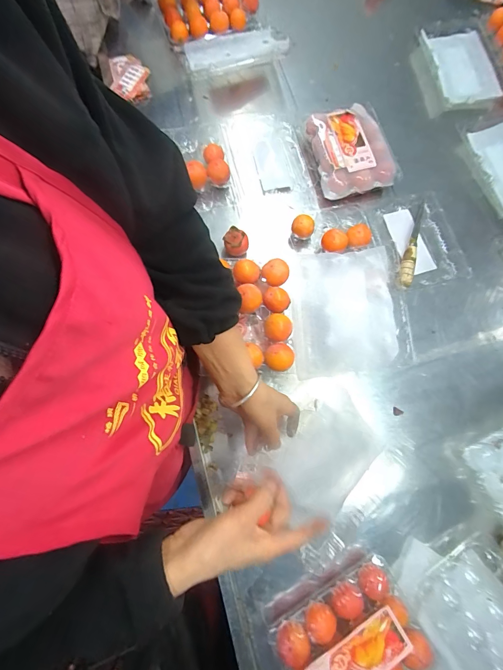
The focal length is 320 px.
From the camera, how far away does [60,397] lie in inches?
6.72

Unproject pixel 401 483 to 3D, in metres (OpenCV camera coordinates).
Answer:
(0.248, 0.245, 0.535)

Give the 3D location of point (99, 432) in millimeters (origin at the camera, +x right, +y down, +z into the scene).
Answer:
(-101, 65, 215)

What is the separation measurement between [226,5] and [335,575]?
1116mm

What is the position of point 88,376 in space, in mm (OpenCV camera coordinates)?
(-93, 24, 186)

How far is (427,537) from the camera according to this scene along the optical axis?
0.52m

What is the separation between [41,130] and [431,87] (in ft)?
2.97

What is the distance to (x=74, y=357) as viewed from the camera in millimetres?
171

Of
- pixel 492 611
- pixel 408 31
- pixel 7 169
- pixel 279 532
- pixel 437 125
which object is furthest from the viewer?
pixel 408 31

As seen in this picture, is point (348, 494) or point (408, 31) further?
point (408, 31)

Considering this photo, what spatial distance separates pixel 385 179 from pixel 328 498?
583 millimetres

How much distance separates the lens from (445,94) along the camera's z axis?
710mm

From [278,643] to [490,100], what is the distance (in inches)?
43.13

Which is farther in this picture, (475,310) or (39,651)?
(475,310)

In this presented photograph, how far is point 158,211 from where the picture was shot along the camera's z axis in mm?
301

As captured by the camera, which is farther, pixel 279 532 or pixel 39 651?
pixel 279 532

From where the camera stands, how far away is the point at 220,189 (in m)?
0.65

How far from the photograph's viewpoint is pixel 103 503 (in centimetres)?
22.3

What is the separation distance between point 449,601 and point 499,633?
0.259 feet

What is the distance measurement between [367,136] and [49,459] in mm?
741

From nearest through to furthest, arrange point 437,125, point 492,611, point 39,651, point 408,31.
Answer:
point 39,651, point 492,611, point 437,125, point 408,31

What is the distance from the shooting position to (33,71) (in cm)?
16.2

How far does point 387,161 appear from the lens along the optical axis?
62.7cm
